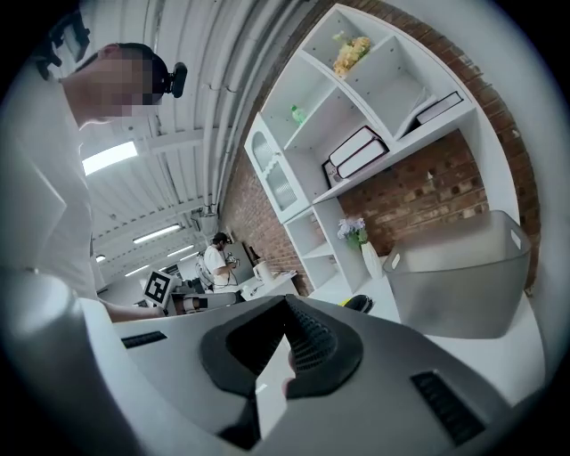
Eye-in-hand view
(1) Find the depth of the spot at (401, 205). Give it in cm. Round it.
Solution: The camera is 55 centimeters from the spot at (401, 205).
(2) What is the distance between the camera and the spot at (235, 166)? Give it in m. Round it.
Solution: Its depth is about 1.86 meters.
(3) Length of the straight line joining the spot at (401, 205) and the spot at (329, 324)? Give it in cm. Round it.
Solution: That's roughly 76 centimeters.
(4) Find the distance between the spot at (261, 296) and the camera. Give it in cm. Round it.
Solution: It's about 126 centimeters away.
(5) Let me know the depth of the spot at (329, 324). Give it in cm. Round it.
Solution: The depth is 7 centimeters.
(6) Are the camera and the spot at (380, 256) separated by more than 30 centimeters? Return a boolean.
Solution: True
